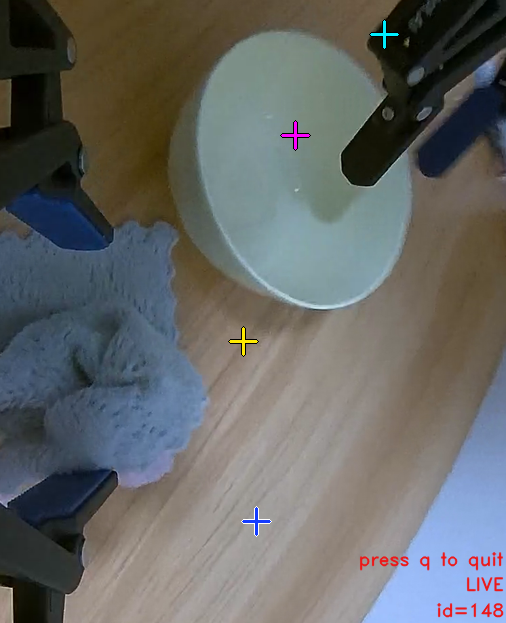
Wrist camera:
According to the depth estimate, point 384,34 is 145 millimetres from the camera.
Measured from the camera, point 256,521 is 287 millimetres away.
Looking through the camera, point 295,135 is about 255 millimetres away.
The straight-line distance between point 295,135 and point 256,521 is 221 millimetres.
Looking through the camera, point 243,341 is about 274 millimetres away.
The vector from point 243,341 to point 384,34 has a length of 175 millimetres.
